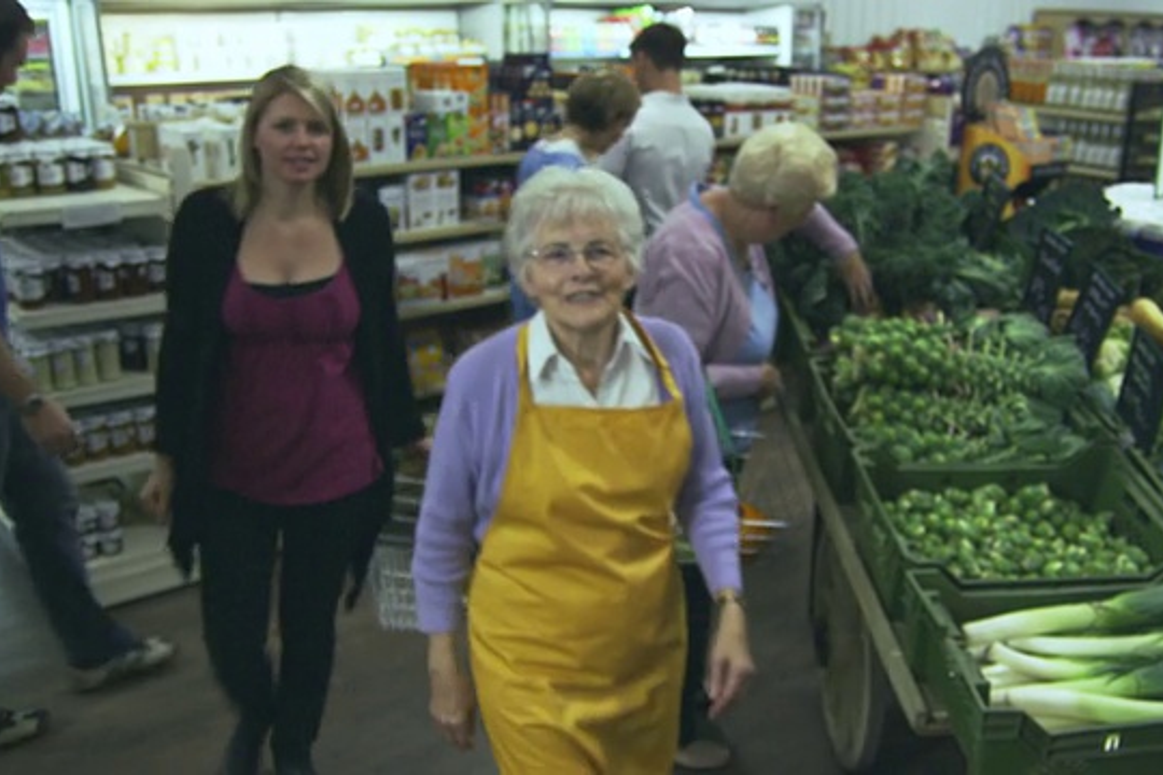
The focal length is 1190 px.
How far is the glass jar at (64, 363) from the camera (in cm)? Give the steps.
Opposite edges: (60, 337), (66, 389)
Physical size ~ 16.1 cm
Size in pixels = sqrt((66 - 60)**2 + (389 - 337)**2) = 52 px
Depth = focal length * physical size / size in pixels = 1190 * 16.1 / 52 = 368.4 cm
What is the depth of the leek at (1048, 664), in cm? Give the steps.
Opposite edges: (990, 647), (1124, 667)
Physical size ~ 23.4 cm
Size in pixels = sqrt((1124 - 990)**2 + (667 - 647)**2) = 135 px
Depth = focal length * physical size / size in pixels = 1190 * 23.4 / 135 = 206.3 cm
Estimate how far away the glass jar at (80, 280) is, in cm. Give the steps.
Opposite edges: (76, 253), (81, 302)
Physical size ~ 15.2 cm
Size in pixels = sqrt((81 - 76)**2 + (302 - 253)**2) = 49 px
Depth = focal length * physical size / size in pixels = 1190 * 15.2 / 49 = 369.1 cm
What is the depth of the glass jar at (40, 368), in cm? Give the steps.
Opposite edges: (34, 339), (40, 388)
Physical size ~ 15.2 cm
Size in pixels = sqrt((40 - 34)**2 + (388 - 339)**2) = 49 px
Depth = focal length * physical size / size in pixels = 1190 * 15.2 / 49 = 369.1 cm
